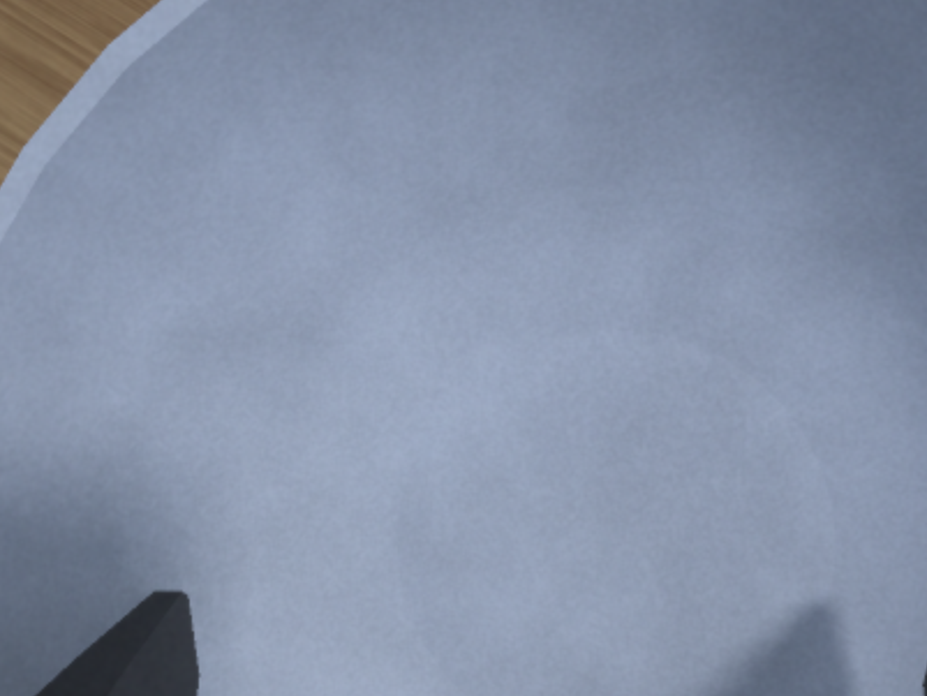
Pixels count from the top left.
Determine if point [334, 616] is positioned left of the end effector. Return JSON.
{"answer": true}
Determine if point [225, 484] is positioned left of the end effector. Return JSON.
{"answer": true}
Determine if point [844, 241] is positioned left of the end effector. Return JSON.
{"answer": false}
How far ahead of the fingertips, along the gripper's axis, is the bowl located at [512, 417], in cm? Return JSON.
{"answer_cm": 3.1}
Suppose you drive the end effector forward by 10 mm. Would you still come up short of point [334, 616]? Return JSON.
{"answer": true}
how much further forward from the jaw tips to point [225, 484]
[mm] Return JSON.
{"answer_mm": 21}
